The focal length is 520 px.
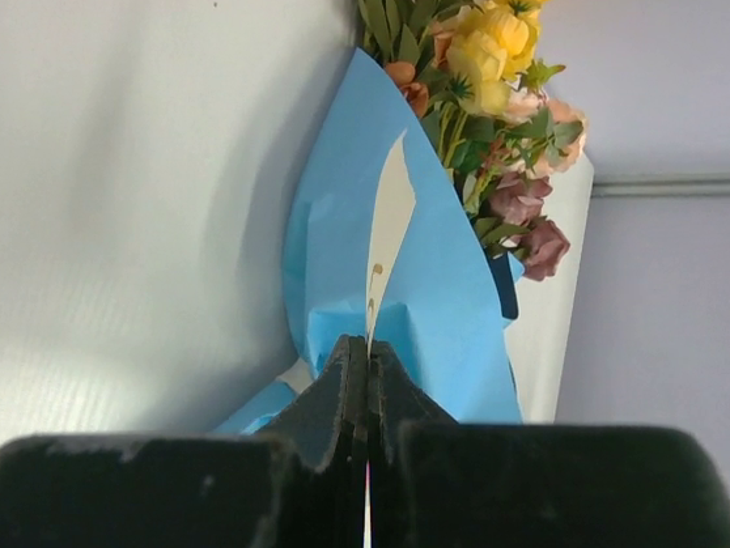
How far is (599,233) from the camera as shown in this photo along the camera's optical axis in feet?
2.789

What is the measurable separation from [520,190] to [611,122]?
0.346 metres

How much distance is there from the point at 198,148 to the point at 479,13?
23.6cm

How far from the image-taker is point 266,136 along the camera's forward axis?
0.992ft

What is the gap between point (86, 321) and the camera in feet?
0.756

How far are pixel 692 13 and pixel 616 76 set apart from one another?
0.117 m

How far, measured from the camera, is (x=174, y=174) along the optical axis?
0.260 m

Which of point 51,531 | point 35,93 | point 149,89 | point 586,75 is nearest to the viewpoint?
point 51,531

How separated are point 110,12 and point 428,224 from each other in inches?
6.97

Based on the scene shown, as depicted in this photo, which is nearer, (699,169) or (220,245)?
(220,245)

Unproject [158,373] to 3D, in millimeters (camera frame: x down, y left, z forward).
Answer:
(50, 103, 258)

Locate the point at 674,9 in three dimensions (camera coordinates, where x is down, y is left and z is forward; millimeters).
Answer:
(-248, -291, 476)

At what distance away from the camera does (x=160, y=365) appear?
0.259 m

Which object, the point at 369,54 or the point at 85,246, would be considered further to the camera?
the point at 369,54

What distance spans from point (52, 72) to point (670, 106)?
659 millimetres

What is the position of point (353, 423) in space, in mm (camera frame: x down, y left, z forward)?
(25, 2, 85)

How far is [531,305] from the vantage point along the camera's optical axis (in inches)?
25.51

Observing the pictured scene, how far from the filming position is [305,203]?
28.9 cm

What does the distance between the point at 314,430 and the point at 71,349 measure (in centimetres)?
18.9

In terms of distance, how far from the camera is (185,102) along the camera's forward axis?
0.261 metres

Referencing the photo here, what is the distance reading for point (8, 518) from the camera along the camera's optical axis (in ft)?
0.101

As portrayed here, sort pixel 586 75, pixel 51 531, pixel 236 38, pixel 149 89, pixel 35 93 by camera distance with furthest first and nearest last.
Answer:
pixel 586 75 > pixel 236 38 > pixel 149 89 > pixel 35 93 > pixel 51 531

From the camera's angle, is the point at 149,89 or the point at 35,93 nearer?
the point at 35,93
